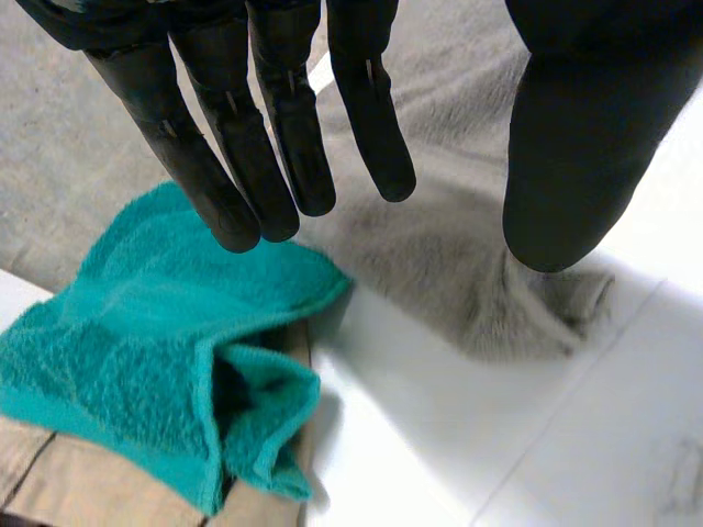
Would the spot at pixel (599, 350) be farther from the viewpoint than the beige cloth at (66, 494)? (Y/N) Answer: N.
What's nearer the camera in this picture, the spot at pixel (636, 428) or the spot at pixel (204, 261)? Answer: The spot at pixel (636, 428).
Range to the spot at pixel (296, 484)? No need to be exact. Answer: 138 mm.
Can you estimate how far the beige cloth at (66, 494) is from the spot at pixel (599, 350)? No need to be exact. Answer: 229 mm.
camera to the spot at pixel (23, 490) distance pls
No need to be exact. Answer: 201 mm.
